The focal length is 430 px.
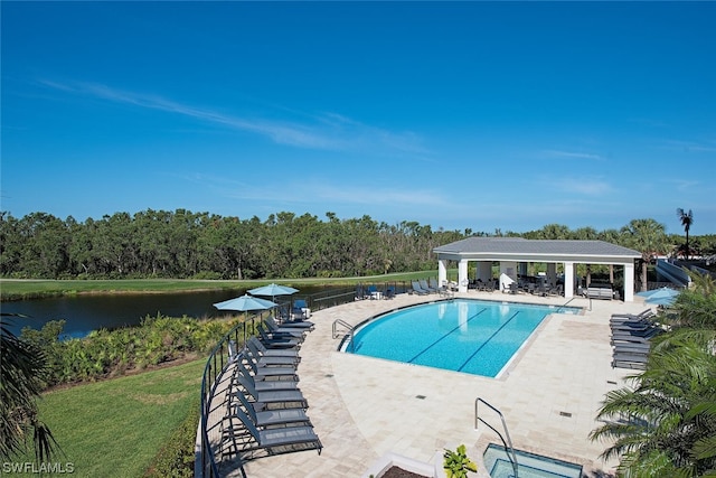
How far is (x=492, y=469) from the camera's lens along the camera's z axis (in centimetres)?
623

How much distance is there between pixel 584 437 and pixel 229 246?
47193 millimetres

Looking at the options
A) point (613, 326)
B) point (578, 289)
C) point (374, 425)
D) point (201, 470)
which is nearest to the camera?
point (201, 470)

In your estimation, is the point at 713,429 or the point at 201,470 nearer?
the point at 713,429

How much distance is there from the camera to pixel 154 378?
38.9 ft

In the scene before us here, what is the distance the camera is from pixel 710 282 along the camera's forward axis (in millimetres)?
10773

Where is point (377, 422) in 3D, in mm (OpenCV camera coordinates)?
(347, 3253, 7695)

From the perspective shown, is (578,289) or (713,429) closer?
(713,429)

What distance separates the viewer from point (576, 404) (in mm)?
8570

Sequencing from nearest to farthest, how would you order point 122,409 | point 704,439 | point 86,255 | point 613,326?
point 704,439 < point 122,409 < point 613,326 < point 86,255

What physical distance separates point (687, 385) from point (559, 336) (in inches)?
426

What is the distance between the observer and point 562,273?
34.7 m

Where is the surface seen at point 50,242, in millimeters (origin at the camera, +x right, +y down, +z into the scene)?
(-36817, 402, 52031)

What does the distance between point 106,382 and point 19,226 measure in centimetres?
6364

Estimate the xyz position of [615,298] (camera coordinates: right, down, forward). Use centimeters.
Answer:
(1365, 314, 2297)

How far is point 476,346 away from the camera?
1479 centimetres

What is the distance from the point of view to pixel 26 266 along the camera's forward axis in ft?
173

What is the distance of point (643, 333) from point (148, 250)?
5055 centimetres

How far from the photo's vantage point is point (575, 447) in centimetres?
678

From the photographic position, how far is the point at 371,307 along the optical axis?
67.3 feet

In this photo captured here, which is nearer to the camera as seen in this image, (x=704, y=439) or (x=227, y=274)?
(x=704, y=439)

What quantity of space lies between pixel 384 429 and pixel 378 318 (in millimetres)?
11158

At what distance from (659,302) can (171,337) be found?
53.6ft
